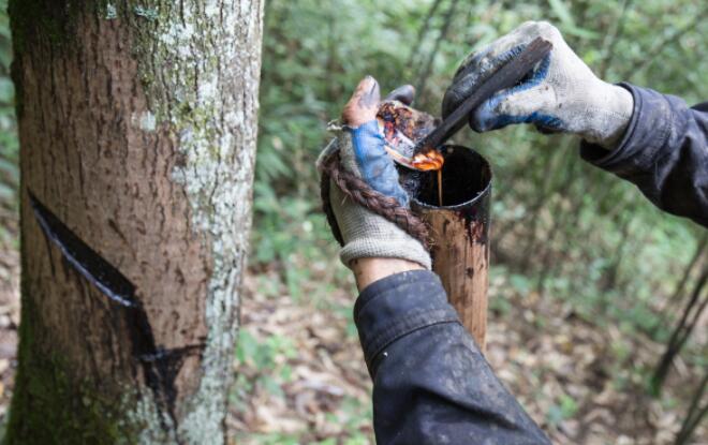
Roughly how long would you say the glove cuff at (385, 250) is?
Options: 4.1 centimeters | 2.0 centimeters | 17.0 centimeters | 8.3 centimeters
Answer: 8.3 centimeters
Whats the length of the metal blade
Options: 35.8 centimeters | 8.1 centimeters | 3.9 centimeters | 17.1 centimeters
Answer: 17.1 centimeters
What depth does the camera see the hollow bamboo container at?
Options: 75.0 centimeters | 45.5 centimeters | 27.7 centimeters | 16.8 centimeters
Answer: 75.0 centimeters
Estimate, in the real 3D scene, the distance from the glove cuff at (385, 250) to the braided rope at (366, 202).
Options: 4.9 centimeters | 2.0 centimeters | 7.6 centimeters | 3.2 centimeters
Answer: 4.9 centimeters
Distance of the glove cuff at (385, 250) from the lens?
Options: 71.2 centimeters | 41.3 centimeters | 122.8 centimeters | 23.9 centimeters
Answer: 71.2 centimeters
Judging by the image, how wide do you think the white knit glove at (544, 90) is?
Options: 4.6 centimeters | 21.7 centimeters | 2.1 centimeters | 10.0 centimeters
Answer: 10.0 centimeters
